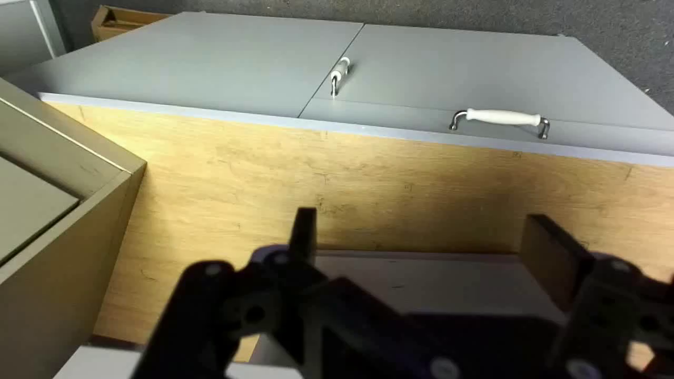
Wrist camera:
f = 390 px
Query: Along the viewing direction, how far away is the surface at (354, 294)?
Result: Looks like 9.3 centimetres.
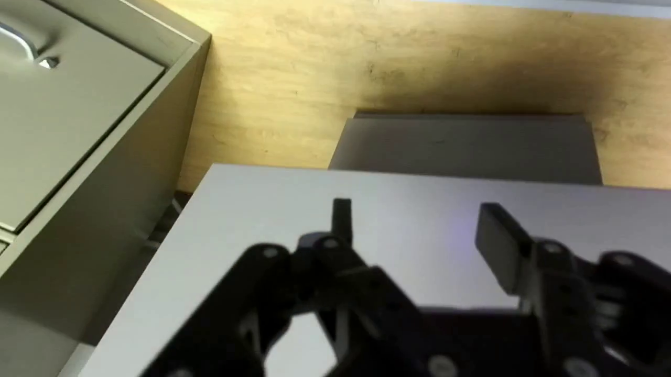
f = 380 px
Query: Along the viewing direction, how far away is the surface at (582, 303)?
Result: Looks like 9.0 centimetres.
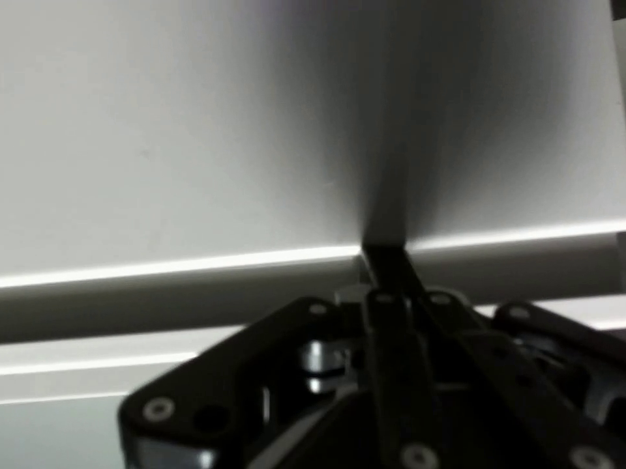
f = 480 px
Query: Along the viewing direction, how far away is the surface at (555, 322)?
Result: Looks like 11.8 centimetres.
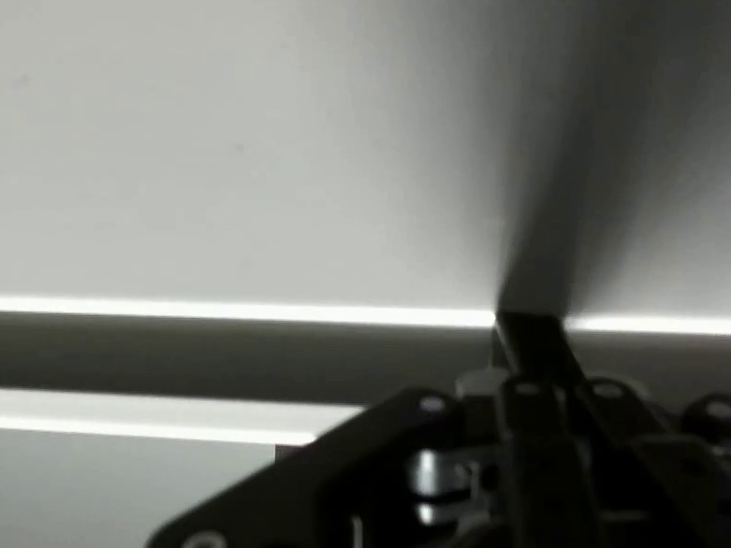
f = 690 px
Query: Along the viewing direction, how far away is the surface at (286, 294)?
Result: Looks like 18.0 centimetres.
